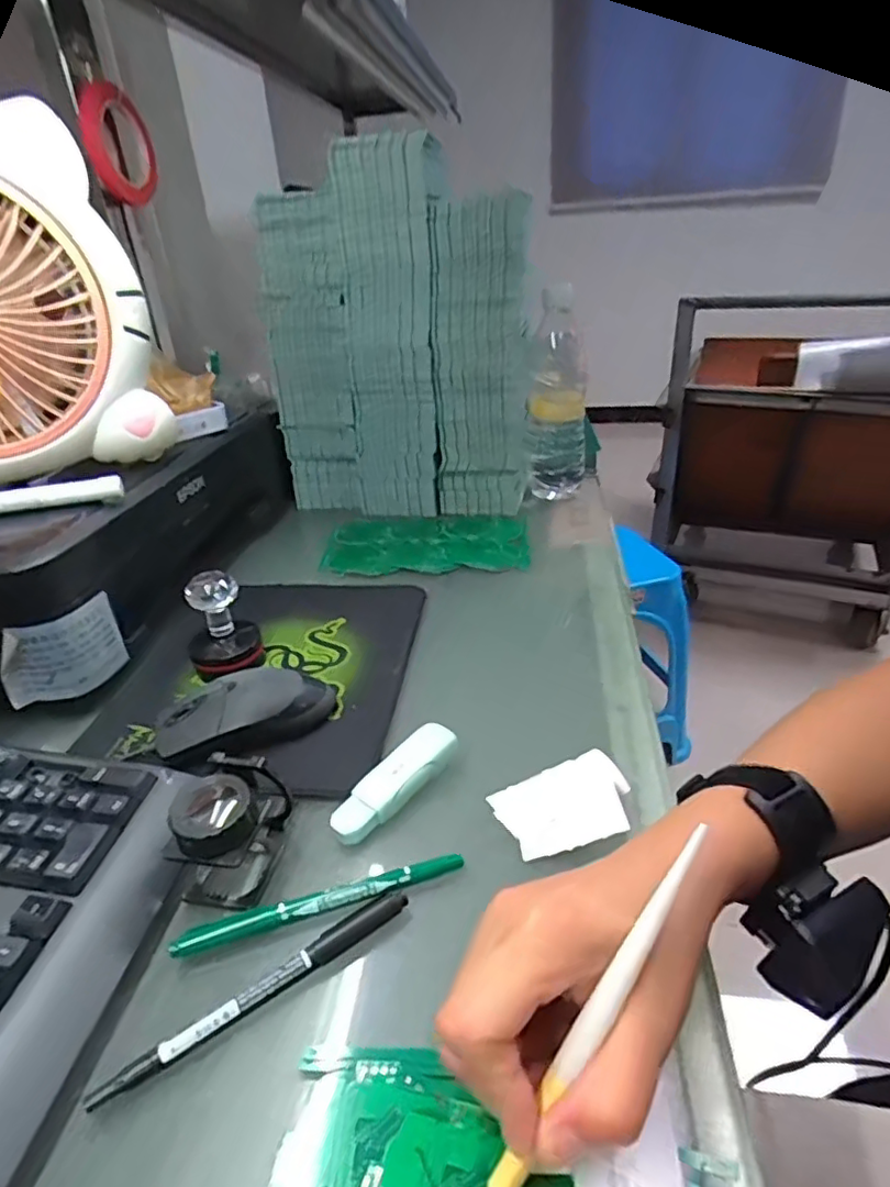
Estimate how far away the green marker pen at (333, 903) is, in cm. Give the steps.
Edge pixels: (167, 948), (463, 859)
Actual size across the line of sight ≈ 15.0 cm
Size in pixels = sqrt((463 - 167)^2 + (948 - 859)^2) = 309 px
Focal length ≈ 640 px
Distance = focal length * actual size / size in pixels = 640 * 15.0 / 309 = 31.1 cm
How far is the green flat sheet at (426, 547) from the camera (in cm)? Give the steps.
Edge pixels: (325, 550), (528, 540)
Actual size across the line of sight ≈ 21.4 cm
Size in pixels = sqrt((528 - 325)^2 + (550 - 540)^2) = 203 px
Distance = focal length * actual size / size in pixels = 640 * 21.4 / 203 = 67.5 cm
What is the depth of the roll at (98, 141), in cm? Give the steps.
Edge pixels: (94, 79), (141, 206)
Actual size across the line of sight ≈ 15.8 cm
Size in pixels = sqrt((141 - 94)^2 + (206 - 79)^2) = 135 px
Distance = focal length * actual size / size in pixels = 640 * 15.8 / 135 = 74.9 cm
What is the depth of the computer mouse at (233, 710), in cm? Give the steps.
Edge pixels: (153, 742), (336, 689)
Actual size across the line of sight ≈ 12.6 cm
Size in pixels = sqrt((336 - 153)^2 + (742 - 689)^2) = 191 px
Distance = focal length * actual size / size in pixels = 640 * 12.6 / 191 = 42.2 cm
